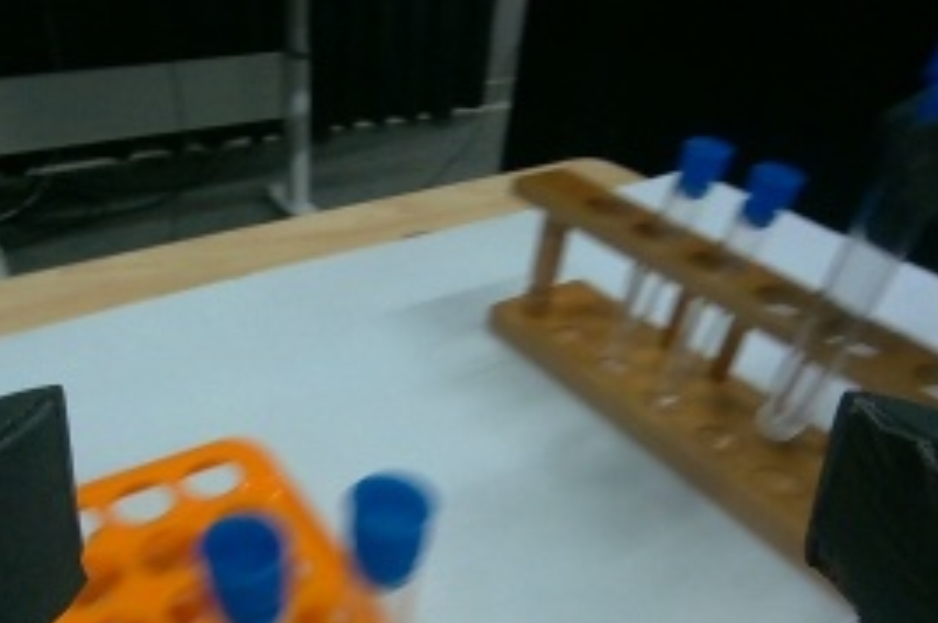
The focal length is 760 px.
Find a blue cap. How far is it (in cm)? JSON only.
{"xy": [239, 544], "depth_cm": 13.3}
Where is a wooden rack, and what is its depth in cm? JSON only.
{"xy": [754, 474], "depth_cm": 30.8}
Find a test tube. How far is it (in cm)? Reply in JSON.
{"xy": [775, 180], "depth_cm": 27.1}
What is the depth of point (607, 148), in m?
1.380
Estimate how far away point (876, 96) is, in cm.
95.3
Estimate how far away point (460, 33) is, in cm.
249.4
